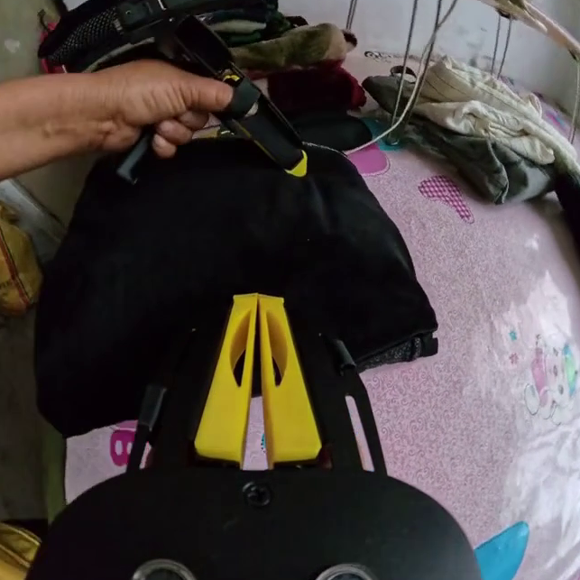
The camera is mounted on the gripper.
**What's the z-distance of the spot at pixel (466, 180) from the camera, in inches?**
about 15.9 inches

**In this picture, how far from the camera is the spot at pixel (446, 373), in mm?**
about 262 millimetres

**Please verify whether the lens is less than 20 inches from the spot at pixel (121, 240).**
yes

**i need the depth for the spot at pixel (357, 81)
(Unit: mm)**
about 470 millimetres

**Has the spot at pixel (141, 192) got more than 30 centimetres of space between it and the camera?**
no

